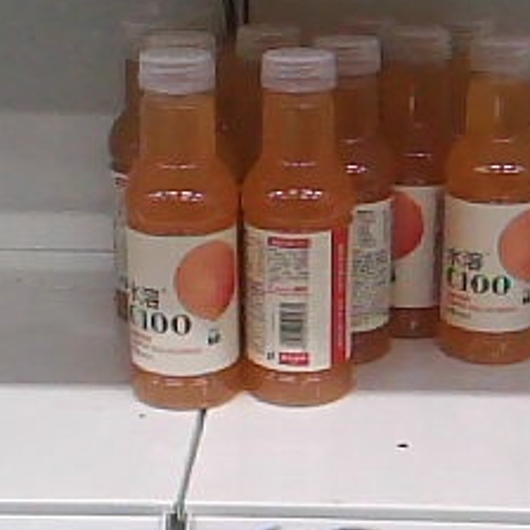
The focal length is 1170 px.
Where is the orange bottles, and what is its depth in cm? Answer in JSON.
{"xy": [299, 230], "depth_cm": 63.2}
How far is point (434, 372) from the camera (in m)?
0.72
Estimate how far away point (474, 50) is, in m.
0.68
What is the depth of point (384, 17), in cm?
82.7
